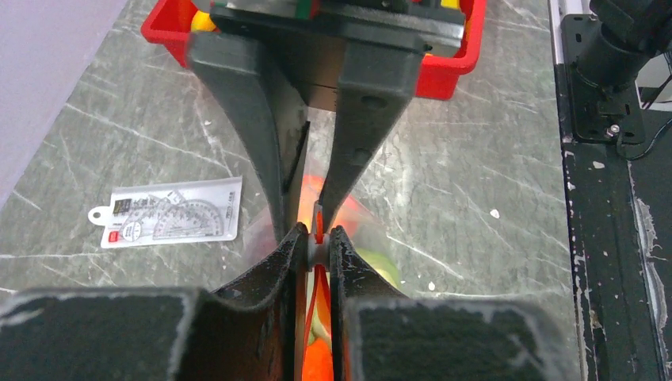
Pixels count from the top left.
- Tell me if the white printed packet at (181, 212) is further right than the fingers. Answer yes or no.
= No
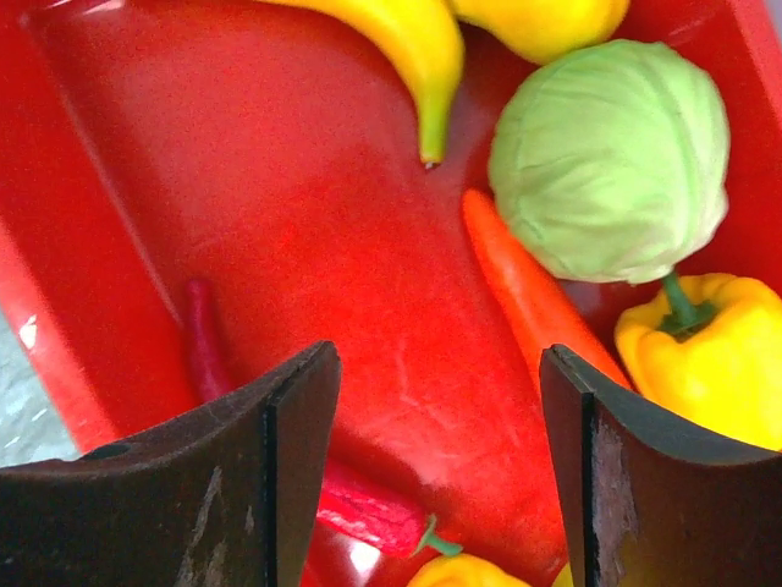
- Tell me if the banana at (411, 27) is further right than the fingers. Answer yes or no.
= No
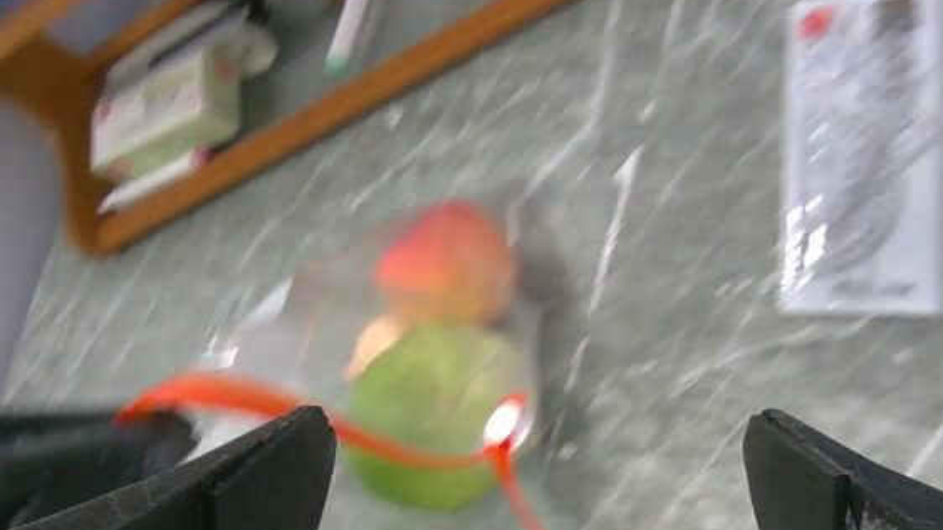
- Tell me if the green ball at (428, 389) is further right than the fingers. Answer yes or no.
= No
